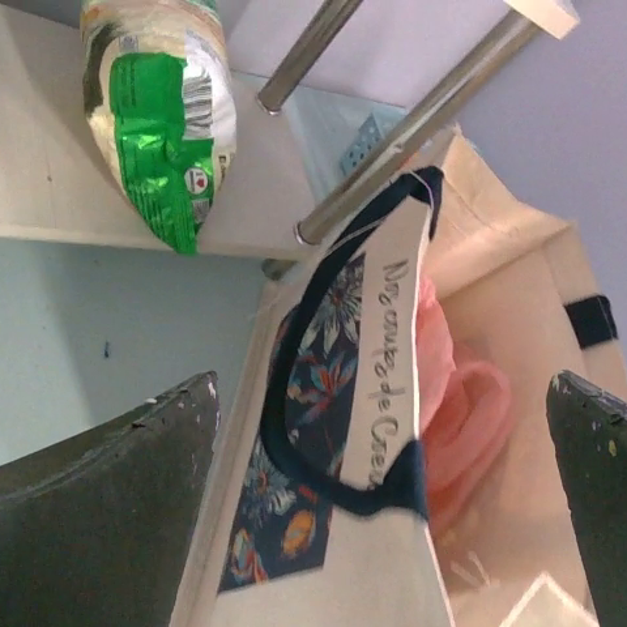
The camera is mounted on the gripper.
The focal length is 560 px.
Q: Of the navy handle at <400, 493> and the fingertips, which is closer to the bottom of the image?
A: the navy handle at <400, 493>
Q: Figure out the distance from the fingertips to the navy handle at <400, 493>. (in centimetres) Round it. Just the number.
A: 10
